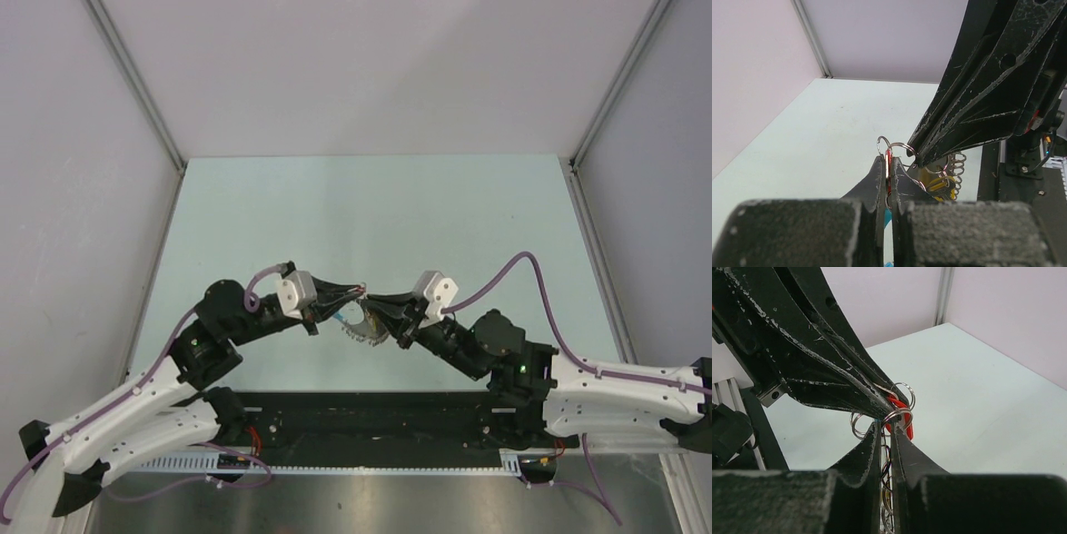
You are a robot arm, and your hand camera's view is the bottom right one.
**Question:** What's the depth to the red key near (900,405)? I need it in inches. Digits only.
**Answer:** 6.3

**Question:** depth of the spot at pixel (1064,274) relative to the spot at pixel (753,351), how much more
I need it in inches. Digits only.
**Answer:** 17.1

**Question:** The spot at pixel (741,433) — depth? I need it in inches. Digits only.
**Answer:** 15.7

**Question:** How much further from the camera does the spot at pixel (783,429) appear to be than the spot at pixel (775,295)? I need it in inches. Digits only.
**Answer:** 16.5

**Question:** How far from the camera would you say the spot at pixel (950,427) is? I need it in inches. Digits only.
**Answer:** 22.4

